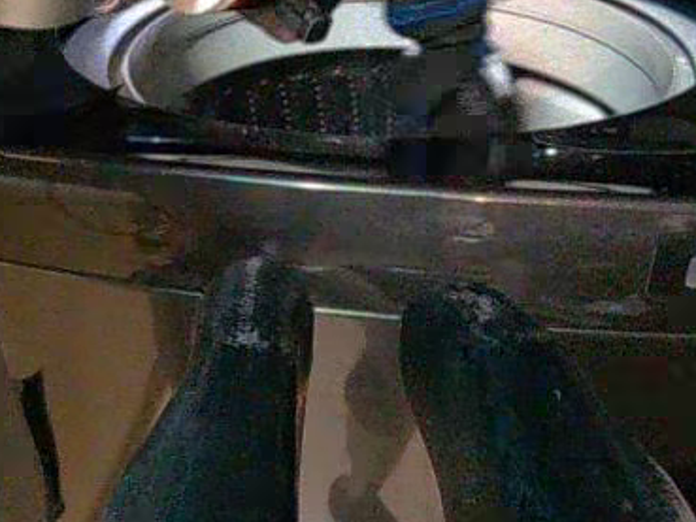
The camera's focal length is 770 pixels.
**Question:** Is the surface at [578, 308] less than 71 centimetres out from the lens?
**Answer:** yes

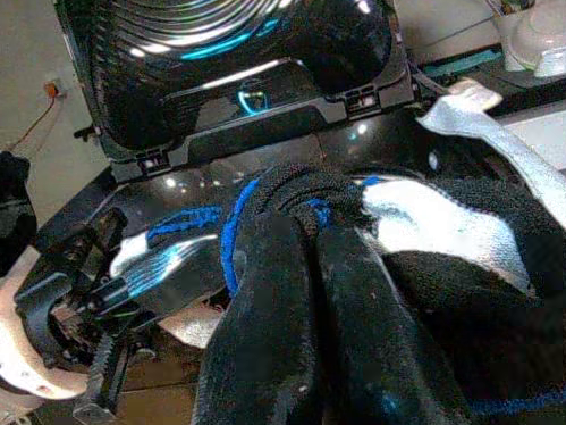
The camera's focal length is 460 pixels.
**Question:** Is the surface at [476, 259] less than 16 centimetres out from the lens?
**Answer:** yes

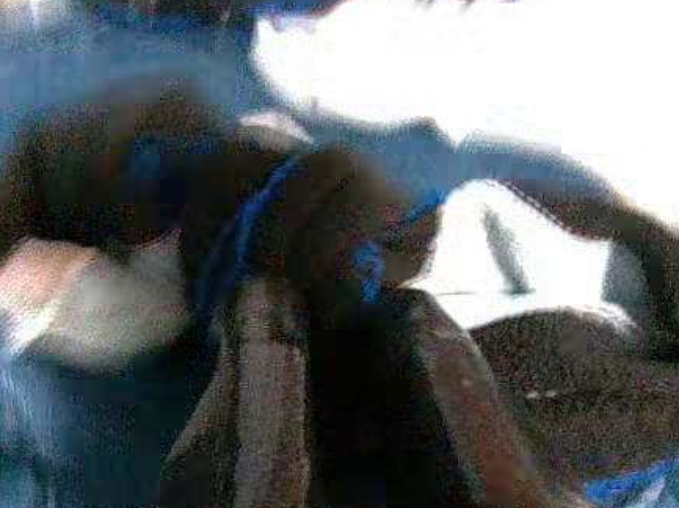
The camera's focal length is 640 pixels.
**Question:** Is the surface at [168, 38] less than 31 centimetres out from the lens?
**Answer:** yes

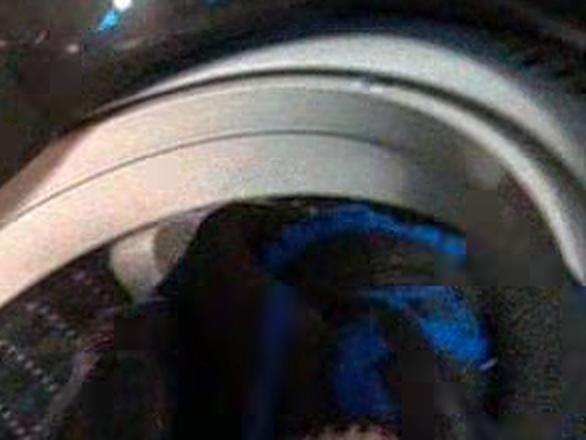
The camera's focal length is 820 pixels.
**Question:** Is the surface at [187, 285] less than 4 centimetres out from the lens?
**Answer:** no

